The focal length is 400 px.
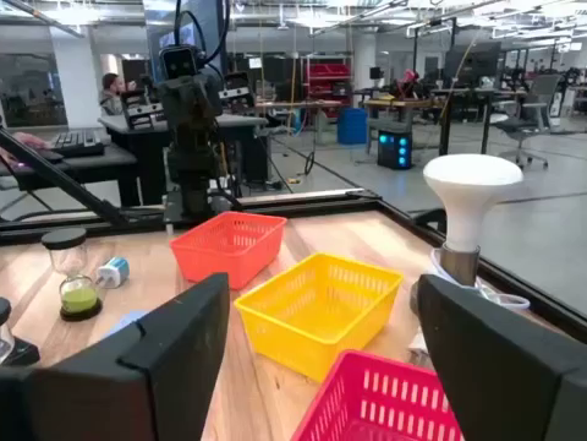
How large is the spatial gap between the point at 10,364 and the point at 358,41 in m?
4.728

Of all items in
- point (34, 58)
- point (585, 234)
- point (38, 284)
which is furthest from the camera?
point (34, 58)

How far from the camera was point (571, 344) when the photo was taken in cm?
6.7

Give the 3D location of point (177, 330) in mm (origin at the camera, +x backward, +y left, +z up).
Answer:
(-71, 21, -20)

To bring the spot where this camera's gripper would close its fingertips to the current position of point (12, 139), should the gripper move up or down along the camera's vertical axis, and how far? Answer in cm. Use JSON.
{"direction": "up", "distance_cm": 15.0}

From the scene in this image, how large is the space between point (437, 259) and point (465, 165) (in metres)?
0.113

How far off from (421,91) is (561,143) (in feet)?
8.164

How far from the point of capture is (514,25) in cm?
453.8

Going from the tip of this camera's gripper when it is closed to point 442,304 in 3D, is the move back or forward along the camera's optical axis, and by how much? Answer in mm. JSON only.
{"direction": "back", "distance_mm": 17}

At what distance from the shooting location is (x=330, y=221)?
782 mm

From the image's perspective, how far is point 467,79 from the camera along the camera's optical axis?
421.3 cm

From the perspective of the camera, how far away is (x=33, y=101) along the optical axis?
11.862ft

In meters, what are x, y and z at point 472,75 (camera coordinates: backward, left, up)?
(-4.182, -1.879, 1.521)

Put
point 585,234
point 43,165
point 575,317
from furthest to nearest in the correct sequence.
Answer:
point 585,234, point 43,165, point 575,317

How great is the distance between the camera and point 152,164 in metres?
1.242

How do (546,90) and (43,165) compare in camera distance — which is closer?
(43,165)

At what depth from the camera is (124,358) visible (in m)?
0.061

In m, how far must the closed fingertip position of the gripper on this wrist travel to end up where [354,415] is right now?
0.234

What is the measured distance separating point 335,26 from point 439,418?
184.22 inches

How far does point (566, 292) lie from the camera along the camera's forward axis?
217.2cm

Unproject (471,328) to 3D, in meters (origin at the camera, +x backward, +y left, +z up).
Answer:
(-0.080, -0.036, -0.022)

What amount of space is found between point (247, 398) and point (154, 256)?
1.163ft

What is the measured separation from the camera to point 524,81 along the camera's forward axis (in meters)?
4.643

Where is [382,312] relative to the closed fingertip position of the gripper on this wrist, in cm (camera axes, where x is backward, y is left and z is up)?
(-29.1, -8.1, -7.4)

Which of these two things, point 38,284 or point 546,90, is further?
point 546,90

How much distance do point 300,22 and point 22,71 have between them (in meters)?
2.732

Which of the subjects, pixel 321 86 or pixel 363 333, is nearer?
pixel 363 333
